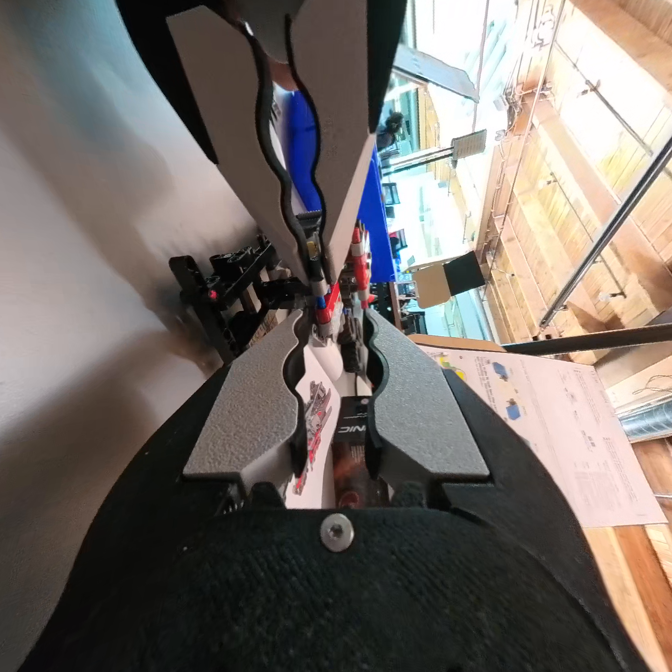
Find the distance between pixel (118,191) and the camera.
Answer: Approx. 122 mm
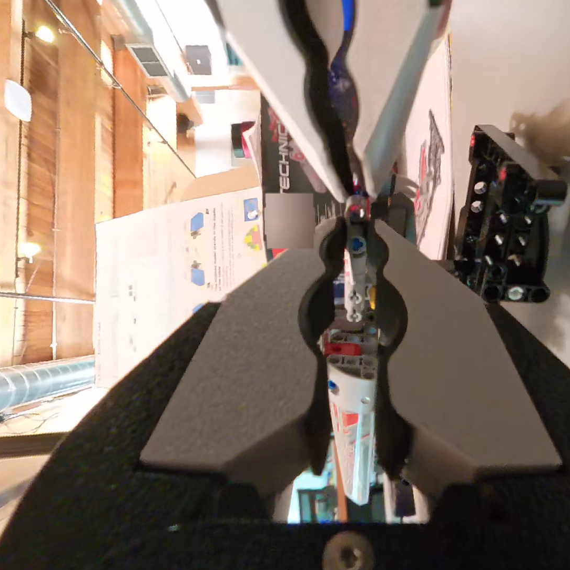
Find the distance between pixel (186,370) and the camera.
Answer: Approx. 84 mm
